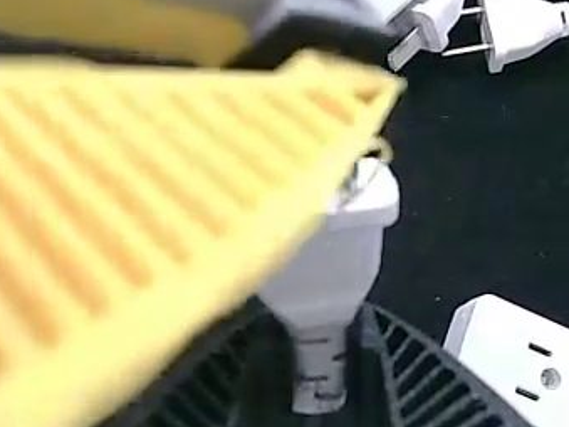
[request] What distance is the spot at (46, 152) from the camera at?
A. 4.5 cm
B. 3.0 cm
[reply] A.
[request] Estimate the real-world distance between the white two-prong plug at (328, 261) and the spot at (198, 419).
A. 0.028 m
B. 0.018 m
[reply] A.
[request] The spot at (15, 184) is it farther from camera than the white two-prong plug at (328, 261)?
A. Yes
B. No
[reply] B.
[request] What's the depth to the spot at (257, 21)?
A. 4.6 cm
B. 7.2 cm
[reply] B.
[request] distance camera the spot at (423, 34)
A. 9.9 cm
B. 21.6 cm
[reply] B.
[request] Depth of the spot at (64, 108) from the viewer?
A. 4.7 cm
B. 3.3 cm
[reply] A.
